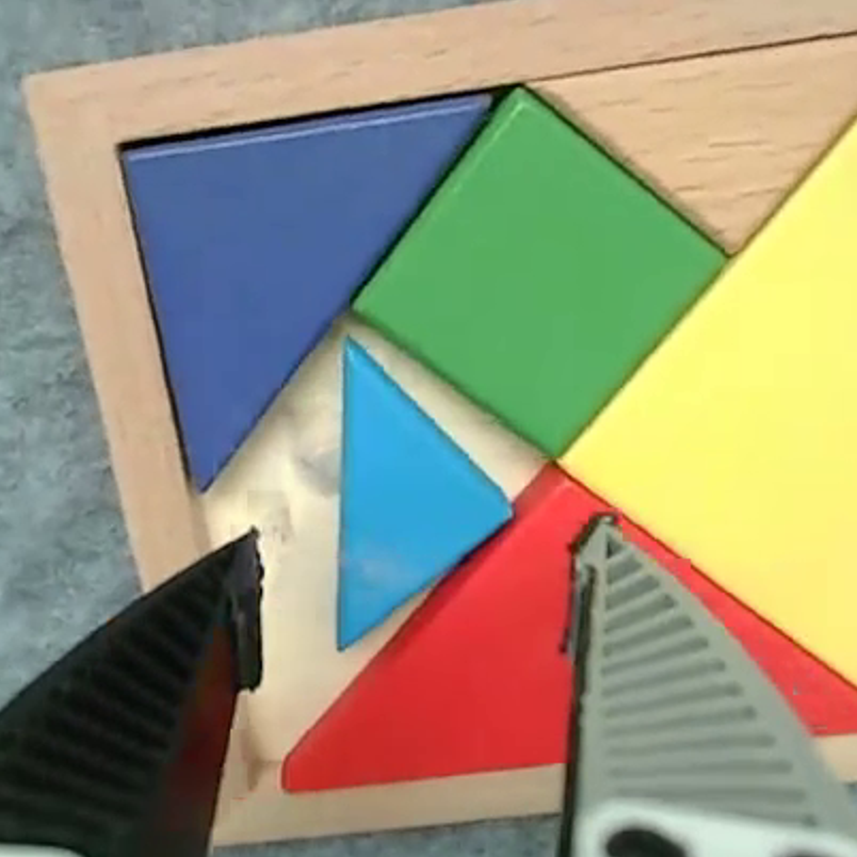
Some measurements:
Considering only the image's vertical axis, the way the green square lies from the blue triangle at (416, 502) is up.
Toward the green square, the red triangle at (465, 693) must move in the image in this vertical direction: up.
